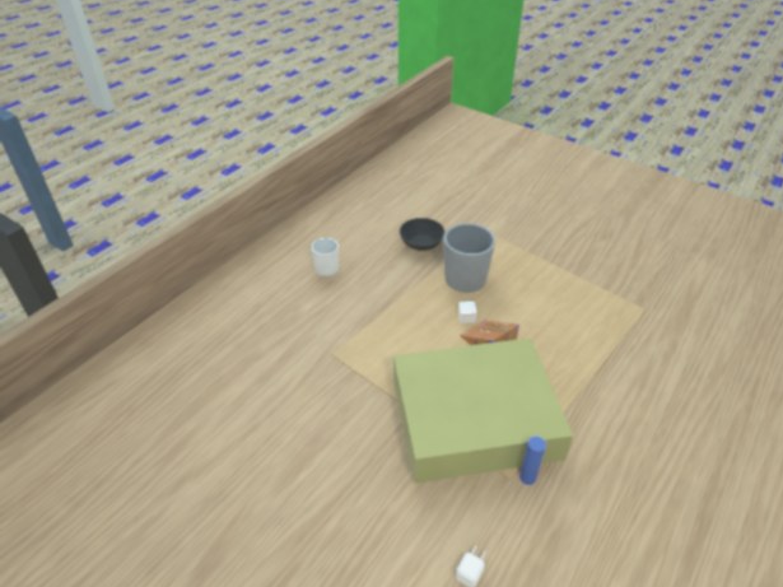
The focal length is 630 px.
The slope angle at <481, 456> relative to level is 90°.
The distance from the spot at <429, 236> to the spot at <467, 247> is 116mm.
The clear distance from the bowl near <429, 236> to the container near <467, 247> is 45mm.
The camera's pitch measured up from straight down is 47°.
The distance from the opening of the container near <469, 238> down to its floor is 90mm.
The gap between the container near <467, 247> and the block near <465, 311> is 47mm.
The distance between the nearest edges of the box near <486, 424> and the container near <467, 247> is 171mm.
